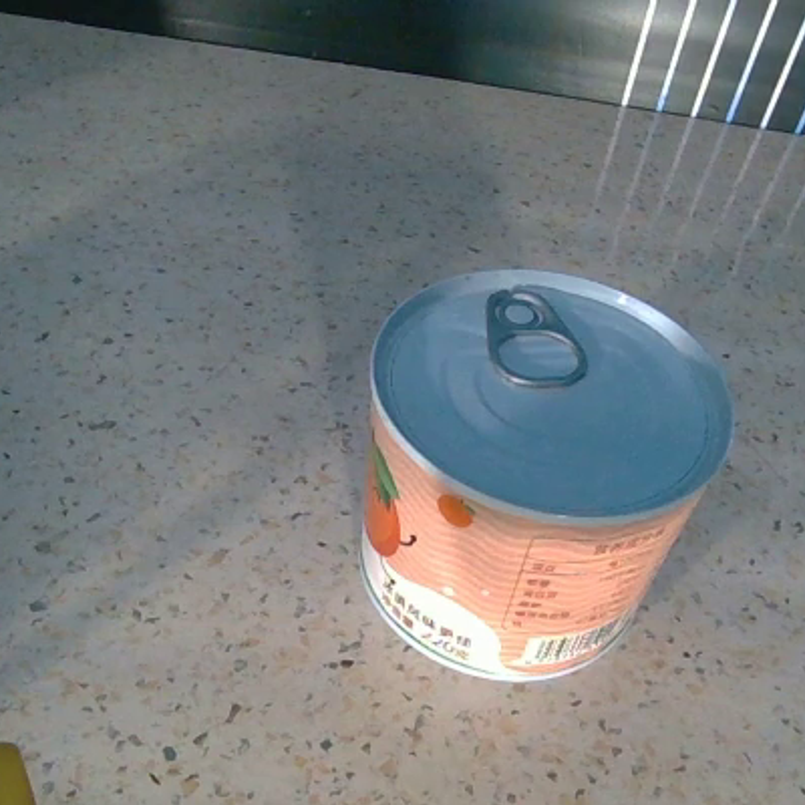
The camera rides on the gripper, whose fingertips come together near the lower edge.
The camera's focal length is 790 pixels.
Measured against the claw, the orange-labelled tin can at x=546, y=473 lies right.
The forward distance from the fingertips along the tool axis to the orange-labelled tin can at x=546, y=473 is 0.065 meters.
